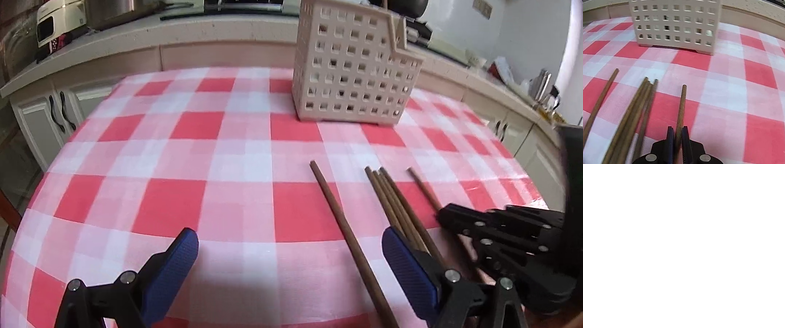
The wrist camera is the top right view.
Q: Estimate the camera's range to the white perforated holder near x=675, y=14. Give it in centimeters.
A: 18.8 centimeters
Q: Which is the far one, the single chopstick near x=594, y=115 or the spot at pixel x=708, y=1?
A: The spot at pixel x=708, y=1
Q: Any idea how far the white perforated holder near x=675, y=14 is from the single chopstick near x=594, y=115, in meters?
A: 0.175 meters
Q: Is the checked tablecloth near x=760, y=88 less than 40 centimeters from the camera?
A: Yes
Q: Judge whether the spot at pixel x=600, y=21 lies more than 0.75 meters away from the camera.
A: No
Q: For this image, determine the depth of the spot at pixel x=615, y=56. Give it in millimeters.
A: 225 millimeters
